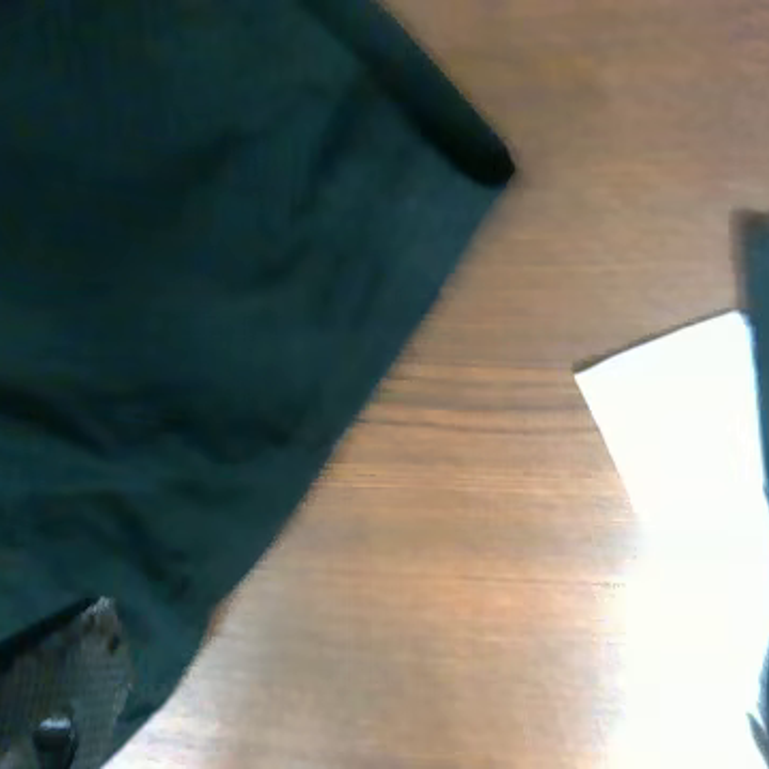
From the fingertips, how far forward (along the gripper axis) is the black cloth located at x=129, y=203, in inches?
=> 8.7 in.
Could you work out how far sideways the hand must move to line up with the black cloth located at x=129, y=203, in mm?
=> Left: 136 mm.
